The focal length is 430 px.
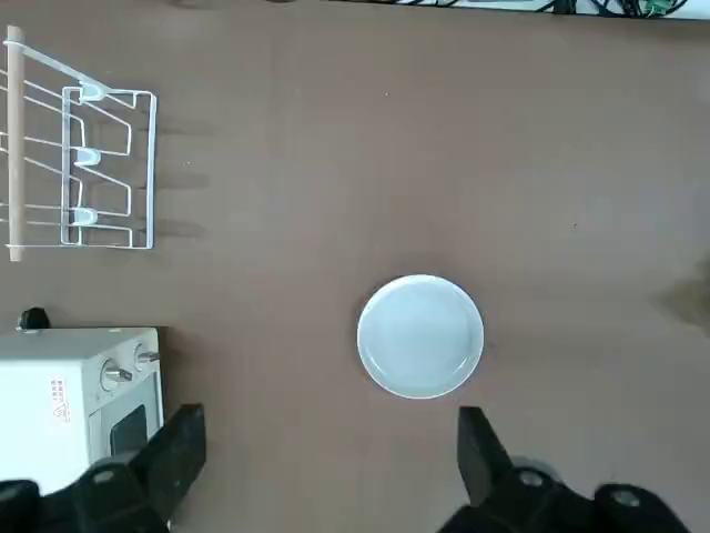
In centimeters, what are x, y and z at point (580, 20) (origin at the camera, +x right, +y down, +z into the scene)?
(32.0, -36.1, 61.1)

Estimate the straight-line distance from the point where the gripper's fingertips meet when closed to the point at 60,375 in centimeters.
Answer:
43.6

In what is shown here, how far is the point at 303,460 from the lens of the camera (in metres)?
0.67

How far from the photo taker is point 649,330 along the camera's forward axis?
2.114 ft

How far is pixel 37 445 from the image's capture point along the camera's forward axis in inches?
18.32

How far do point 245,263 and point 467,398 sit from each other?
1.299ft

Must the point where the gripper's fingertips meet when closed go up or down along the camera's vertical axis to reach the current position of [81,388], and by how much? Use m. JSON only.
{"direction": "down", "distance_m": 0.073}

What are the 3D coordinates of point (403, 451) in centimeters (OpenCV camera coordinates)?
(7.2, 27.9, 66.9)

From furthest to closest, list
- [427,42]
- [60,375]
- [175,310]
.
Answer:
[175,310], [427,42], [60,375]

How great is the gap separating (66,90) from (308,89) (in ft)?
1.19

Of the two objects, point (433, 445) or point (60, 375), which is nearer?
point (60, 375)

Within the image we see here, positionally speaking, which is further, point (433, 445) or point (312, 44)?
point (433, 445)

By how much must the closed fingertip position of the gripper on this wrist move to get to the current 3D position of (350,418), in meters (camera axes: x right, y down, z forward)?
(-0.002, 0.175, 0.511)

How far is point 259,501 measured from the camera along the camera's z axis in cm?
68.2

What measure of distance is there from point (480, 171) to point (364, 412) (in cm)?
40.4

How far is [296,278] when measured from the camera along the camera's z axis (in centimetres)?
65.1

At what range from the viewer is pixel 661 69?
24.14 inches

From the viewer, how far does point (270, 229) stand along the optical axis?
0.65m

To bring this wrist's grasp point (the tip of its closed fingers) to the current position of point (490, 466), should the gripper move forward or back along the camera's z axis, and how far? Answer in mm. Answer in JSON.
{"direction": "back", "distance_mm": 50}

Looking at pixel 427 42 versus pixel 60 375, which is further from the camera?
pixel 427 42

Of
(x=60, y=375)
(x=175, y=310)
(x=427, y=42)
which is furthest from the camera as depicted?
(x=175, y=310)

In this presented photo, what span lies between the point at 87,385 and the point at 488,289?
53.3 cm

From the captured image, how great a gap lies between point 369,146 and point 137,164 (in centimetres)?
35.0

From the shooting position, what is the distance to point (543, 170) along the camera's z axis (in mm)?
629

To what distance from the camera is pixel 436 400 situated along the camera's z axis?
0.66m

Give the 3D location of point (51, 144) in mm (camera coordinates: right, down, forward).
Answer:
(-458, -192, 639)

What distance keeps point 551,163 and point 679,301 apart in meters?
0.28
